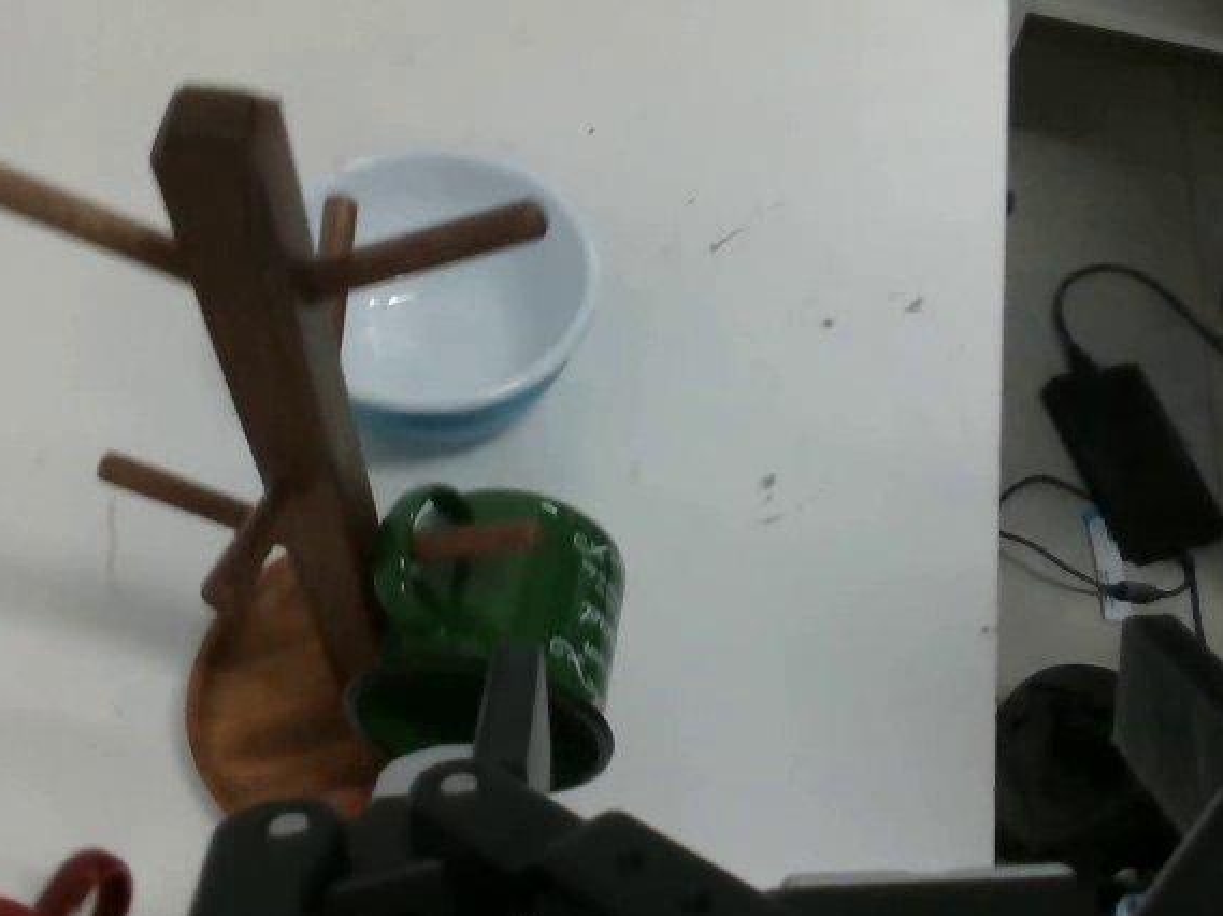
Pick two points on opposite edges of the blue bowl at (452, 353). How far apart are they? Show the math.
Physical size: about 13.5 cm
Edge pixels: (451, 155), (483, 439)
Apparent size = sqrt((483 - 451)^2 + (439 - 155)^2) = 286 px
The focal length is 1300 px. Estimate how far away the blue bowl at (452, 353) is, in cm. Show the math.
Distance = focal length * physical size / apparent size = 1300 * 13.5 / 286 = 61.4 cm
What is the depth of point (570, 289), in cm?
57.8
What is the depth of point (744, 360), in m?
0.642
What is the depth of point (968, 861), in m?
0.525
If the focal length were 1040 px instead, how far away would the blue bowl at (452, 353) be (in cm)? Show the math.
Distance = focal length * physical size / apparent size = 1040 * 13.5 / 286 = 49.1 cm
